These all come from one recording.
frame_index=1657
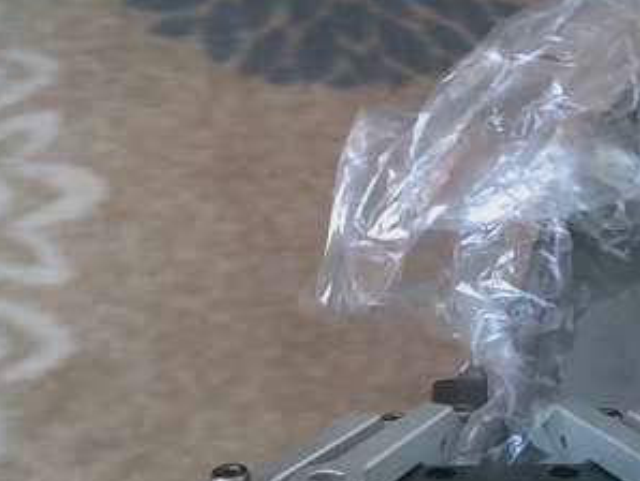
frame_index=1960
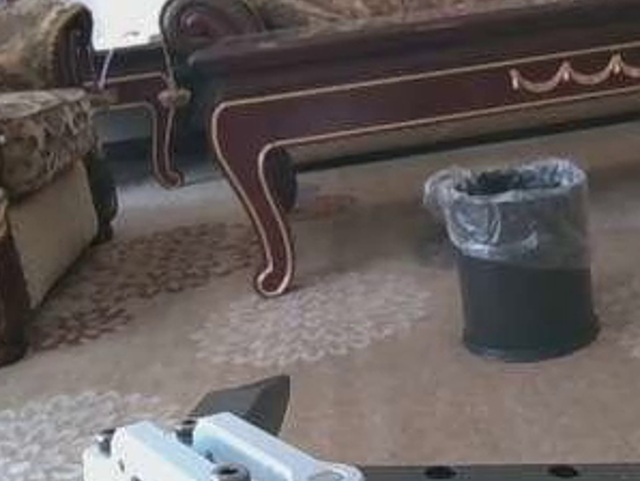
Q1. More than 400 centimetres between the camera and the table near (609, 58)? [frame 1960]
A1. no

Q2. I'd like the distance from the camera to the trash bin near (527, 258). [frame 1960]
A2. 123.4 centimetres

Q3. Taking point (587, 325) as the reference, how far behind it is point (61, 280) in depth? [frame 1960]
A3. 86.2 centimetres

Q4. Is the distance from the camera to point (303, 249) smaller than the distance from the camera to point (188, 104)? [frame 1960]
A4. yes

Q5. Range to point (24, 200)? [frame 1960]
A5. 184.4 centimetres

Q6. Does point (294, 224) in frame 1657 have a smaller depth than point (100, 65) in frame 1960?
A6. yes

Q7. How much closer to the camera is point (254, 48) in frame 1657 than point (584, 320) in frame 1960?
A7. 71.4 centimetres

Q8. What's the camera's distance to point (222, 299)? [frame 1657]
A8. 49.8 centimetres

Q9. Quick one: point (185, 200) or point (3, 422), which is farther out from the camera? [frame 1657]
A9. point (185, 200)

